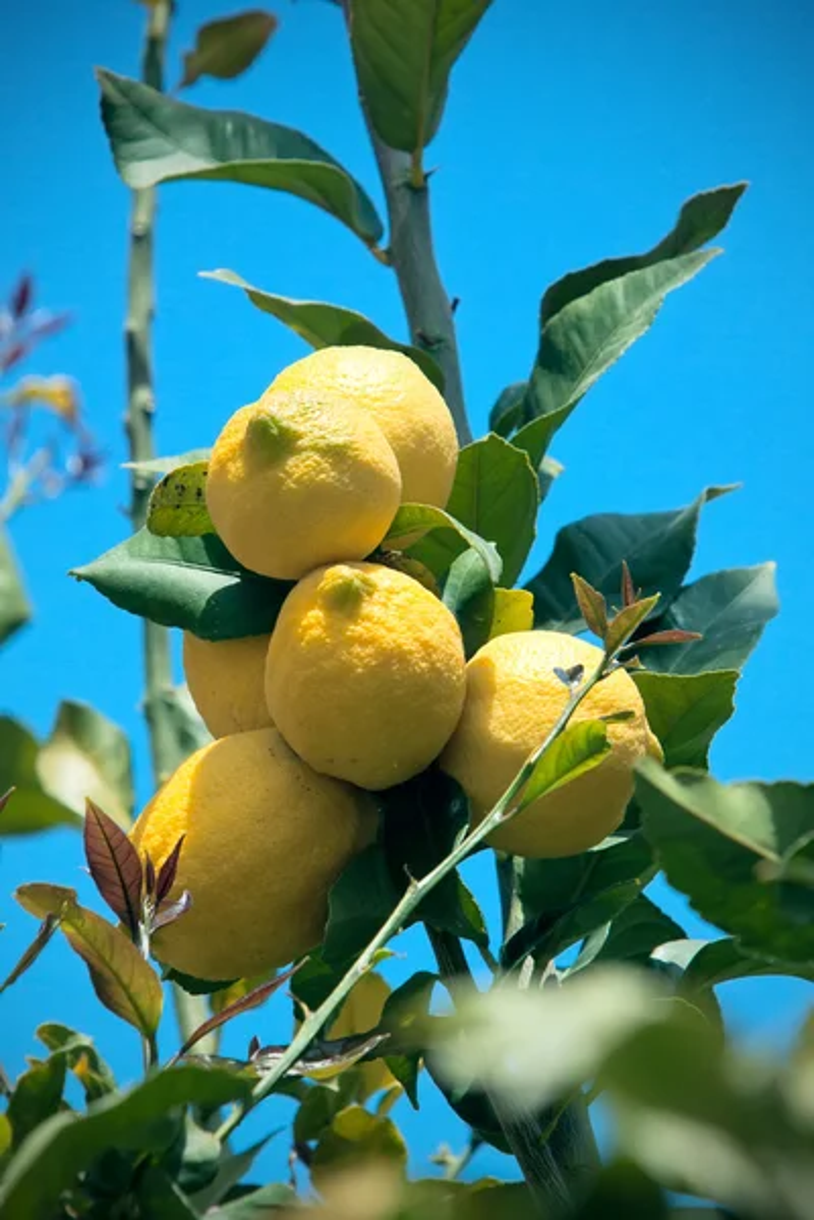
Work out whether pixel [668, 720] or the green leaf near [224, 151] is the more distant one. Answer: green leaf near [224, 151]
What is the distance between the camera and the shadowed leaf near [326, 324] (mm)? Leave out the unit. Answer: 778
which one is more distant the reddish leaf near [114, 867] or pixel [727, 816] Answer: reddish leaf near [114, 867]
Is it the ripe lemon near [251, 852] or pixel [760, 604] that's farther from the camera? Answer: pixel [760, 604]
